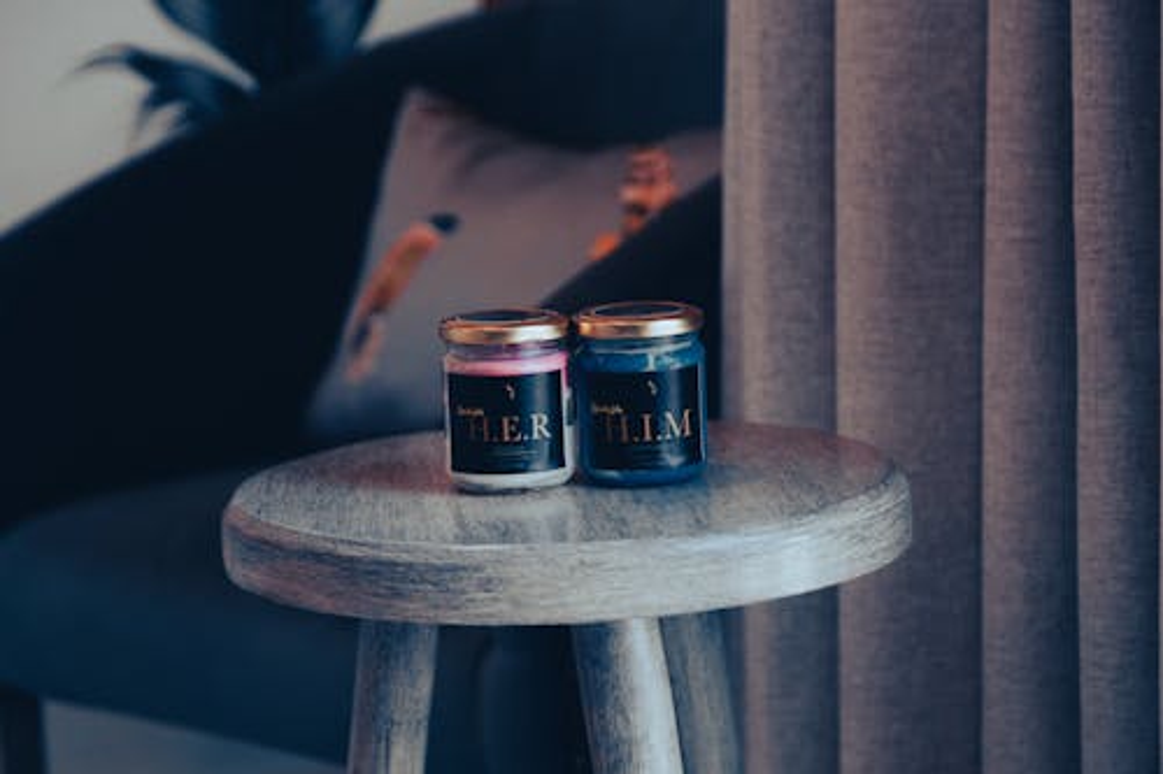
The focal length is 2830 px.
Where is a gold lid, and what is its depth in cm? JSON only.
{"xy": [505, 326], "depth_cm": 145.7}
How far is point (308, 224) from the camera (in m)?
2.34
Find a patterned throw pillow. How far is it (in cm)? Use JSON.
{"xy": [477, 245], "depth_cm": 211.9}
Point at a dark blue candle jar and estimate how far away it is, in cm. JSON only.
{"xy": [640, 393], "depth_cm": 145.5}
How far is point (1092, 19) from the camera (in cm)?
156.1
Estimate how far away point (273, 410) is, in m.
2.27
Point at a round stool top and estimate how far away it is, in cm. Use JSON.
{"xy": [564, 531], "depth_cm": 138.5}
